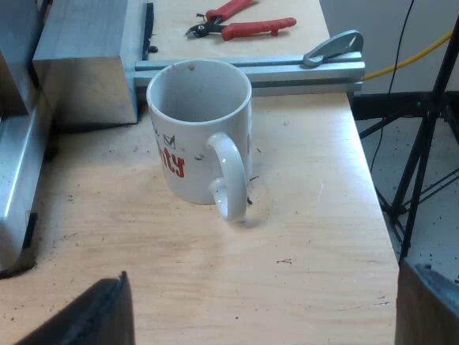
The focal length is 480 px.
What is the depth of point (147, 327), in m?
0.365
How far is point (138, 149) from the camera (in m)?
0.491
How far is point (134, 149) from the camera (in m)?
0.491
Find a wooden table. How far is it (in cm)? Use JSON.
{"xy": [317, 253], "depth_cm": 40.5}
